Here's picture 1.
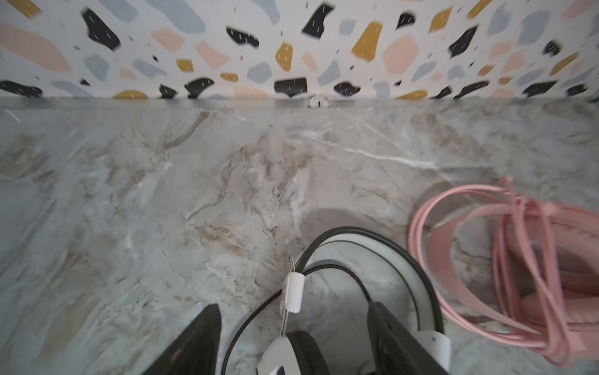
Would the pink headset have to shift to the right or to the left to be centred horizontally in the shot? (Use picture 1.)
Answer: left
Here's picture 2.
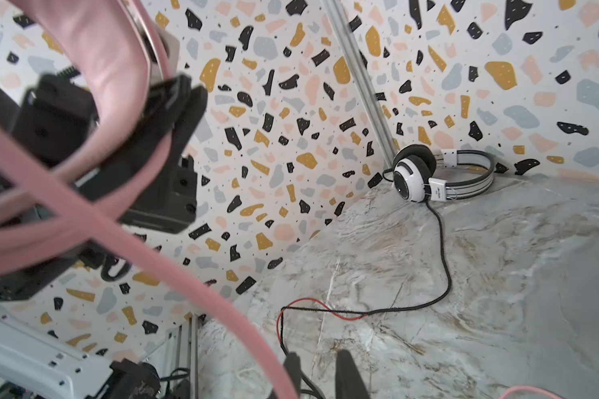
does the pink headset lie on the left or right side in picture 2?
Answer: left
